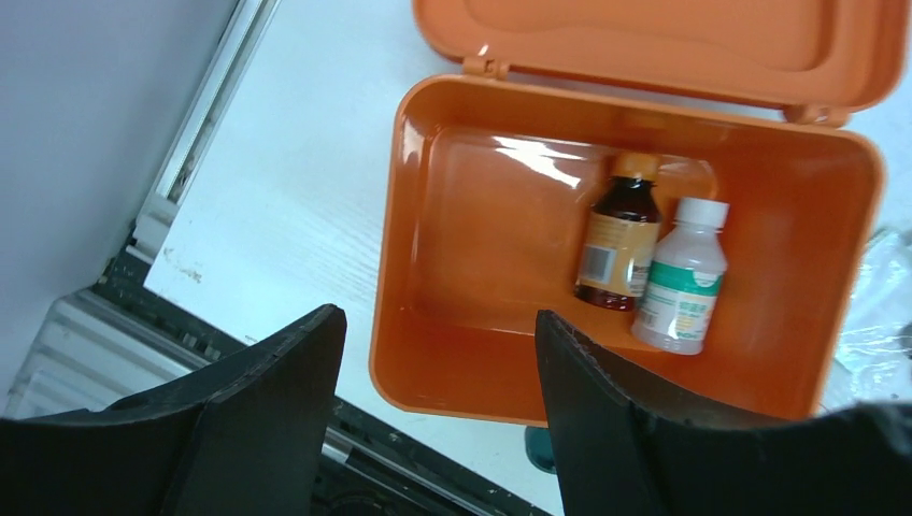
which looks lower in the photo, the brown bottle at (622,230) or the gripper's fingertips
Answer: the gripper's fingertips
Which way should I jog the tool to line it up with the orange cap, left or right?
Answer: right
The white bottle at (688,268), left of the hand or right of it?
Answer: right
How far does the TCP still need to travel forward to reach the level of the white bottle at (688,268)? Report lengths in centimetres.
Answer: about 10.2 centimeters
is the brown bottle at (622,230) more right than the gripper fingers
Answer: yes
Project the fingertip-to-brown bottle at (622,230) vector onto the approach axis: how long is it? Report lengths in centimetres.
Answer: about 11.9 centimeters
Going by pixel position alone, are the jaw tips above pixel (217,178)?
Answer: no
